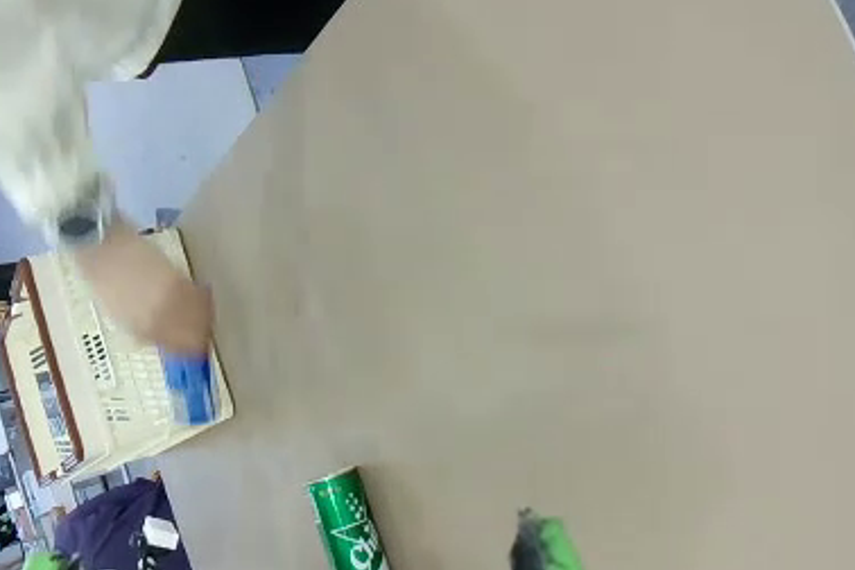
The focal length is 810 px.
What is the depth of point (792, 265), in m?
0.360
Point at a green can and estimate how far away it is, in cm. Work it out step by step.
Pixel: (342, 510)
Edges: (325, 550), (379, 533)
Size in pixels = √((379 − 325)² + (550 − 533)²) = 57 px
True size ≈ 5.4 cm
Depth = focal length × true size ÷ size in pixels = 810 × 5.4 ÷ 57 = 76.7 cm
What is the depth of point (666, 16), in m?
0.389
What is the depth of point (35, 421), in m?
1.259
